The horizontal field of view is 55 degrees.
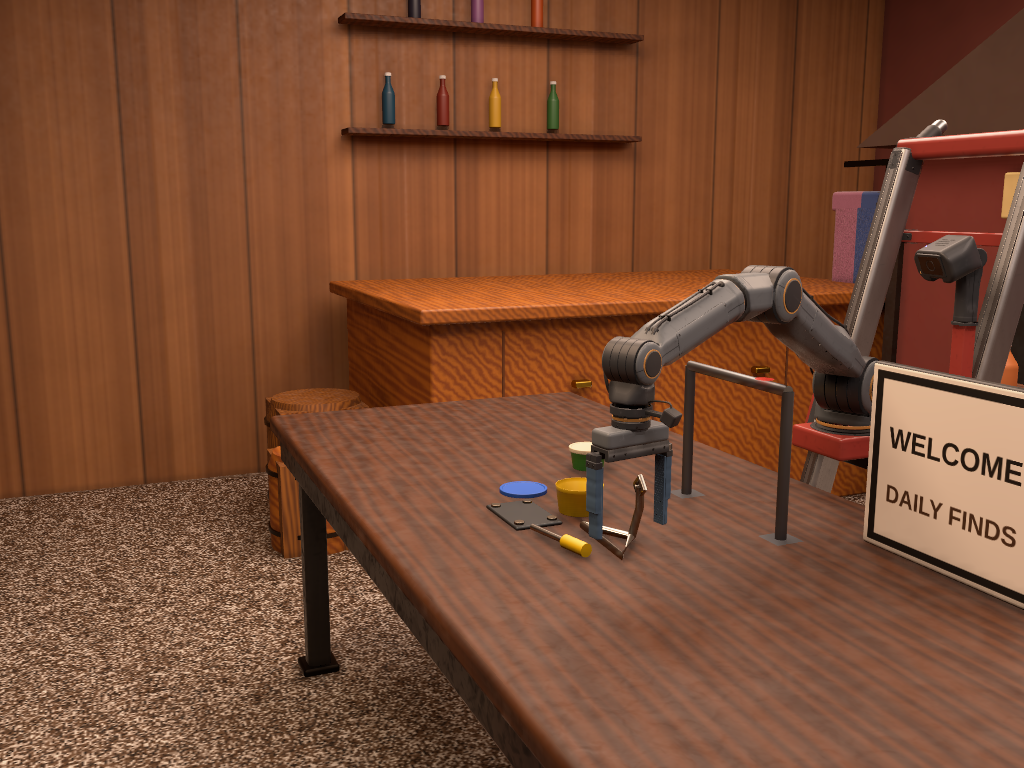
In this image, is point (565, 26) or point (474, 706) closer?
point (474, 706)

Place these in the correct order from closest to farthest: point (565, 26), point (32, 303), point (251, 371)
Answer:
point (32, 303)
point (251, 371)
point (565, 26)

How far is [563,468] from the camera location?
232.9cm

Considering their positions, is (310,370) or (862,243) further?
(310,370)

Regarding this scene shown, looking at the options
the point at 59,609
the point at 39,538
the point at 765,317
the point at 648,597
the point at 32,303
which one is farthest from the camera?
the point at 32,303

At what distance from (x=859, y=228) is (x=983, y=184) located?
83.7cm

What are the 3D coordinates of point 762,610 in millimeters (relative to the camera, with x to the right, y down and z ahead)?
(386, 349, 1513)

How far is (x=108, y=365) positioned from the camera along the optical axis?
15.839 feet

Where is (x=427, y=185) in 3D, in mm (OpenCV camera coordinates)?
(-456, -1072, 5306)

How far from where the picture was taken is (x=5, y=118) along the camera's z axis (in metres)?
4.48

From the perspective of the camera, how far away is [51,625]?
3312 millimetres

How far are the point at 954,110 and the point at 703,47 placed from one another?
7.145 feet

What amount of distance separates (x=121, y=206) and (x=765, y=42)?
384.8 cm

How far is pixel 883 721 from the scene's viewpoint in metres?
1.19

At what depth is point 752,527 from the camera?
190.3cm

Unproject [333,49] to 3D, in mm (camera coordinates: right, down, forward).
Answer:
(-908, -1702, 4997)

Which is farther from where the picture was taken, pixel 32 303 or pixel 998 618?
pixel 32 303

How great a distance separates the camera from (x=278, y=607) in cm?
346.0

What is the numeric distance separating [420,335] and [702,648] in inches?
104.86

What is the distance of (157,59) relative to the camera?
15.379 feet

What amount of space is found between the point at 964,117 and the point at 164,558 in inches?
143.50

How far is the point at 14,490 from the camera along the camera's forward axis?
475.5 cm

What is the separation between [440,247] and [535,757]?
4.35 m
